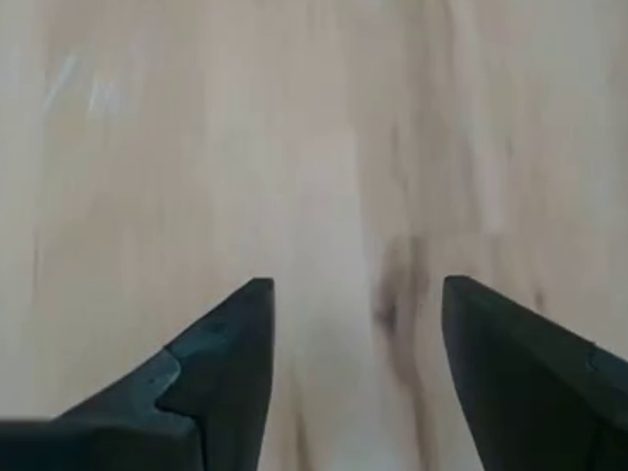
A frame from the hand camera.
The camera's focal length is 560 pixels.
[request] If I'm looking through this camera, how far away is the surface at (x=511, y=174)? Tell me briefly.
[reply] About 171 mm.
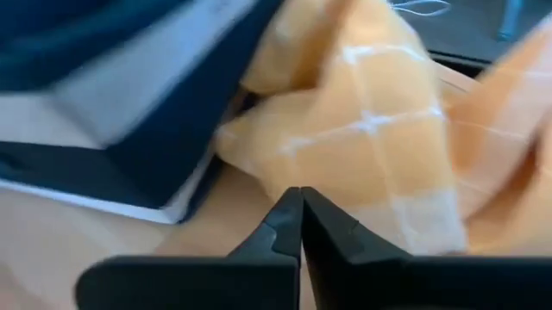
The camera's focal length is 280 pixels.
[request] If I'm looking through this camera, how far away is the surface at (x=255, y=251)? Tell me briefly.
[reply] About 60 mm.
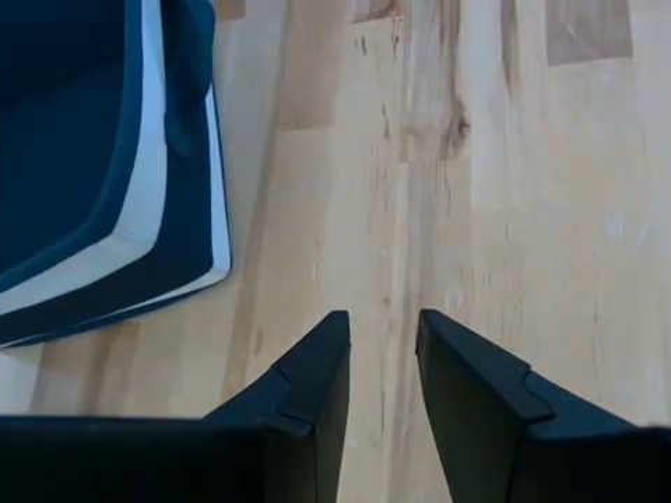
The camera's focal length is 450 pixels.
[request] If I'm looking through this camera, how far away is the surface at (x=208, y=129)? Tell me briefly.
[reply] About 301 mm.
